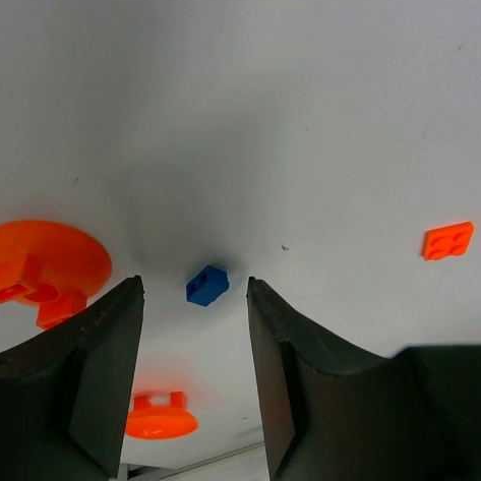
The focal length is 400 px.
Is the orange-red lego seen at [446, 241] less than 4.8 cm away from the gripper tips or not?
no

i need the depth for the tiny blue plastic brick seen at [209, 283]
about 15.4 cm

